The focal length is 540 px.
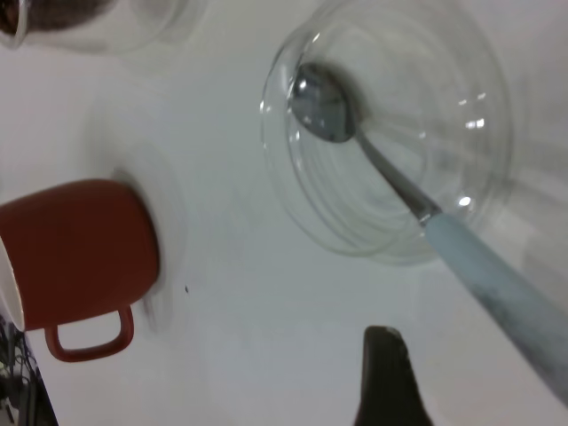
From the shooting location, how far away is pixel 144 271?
0.356m

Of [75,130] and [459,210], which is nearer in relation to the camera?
[459,210]

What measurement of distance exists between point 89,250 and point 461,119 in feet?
0.806

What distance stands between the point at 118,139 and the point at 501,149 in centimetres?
28.3

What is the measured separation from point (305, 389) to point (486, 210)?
14.2cm

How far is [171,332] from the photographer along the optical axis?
0.384 meters

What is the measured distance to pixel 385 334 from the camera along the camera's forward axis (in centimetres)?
11.9

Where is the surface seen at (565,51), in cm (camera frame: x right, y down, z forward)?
(7.0, -4.1, 13.2)

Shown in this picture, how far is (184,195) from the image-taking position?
1.033ft

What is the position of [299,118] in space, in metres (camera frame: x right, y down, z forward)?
(0.007, -0.037, 0.201)

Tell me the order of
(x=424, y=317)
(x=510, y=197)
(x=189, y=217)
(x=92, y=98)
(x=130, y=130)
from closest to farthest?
(x=510, y=197) → (x=424, y=317) → (x=189, y=217) → (x=130, y=130) → (x=92, y=98)

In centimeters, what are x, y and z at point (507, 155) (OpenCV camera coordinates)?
(6.3, -1.7, 15.1)

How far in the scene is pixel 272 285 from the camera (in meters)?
0.264

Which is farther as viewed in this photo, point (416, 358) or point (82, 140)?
point (82, 140)

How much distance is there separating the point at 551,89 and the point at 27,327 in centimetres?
30.6

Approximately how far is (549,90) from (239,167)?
0.152m

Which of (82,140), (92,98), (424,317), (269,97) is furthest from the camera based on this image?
(82,140)

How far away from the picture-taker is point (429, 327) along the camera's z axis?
190 mm

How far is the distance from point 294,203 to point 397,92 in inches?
2.94

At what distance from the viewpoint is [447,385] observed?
19.0 cm

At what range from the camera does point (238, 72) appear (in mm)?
242

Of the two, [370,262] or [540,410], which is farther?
[370,262]

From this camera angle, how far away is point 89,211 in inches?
13.33
